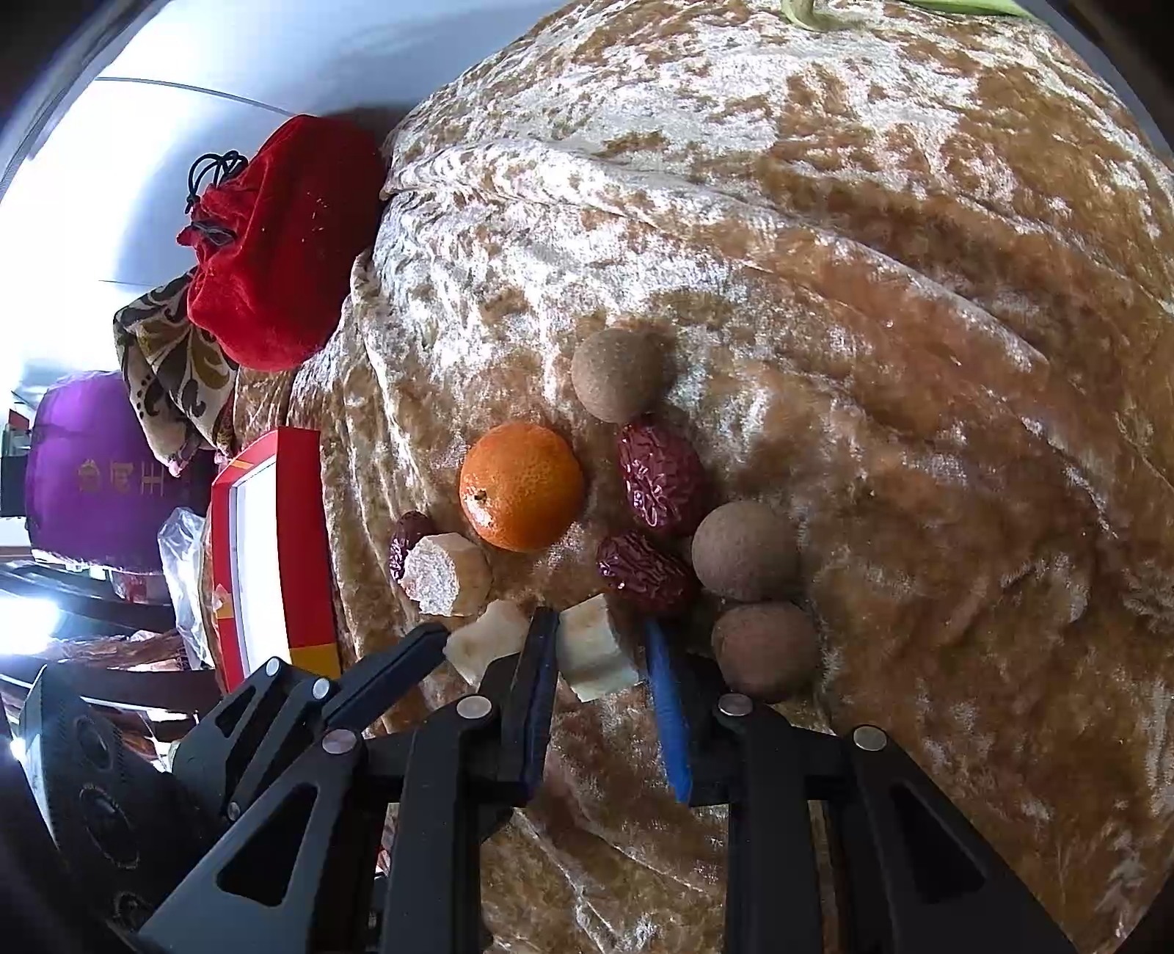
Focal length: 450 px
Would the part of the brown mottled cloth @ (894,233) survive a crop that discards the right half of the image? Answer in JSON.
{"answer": "no"}

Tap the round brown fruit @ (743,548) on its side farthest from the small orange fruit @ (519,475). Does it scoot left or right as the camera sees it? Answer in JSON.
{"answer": "left"}

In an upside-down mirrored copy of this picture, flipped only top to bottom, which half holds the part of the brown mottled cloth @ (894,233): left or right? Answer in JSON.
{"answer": "right"}

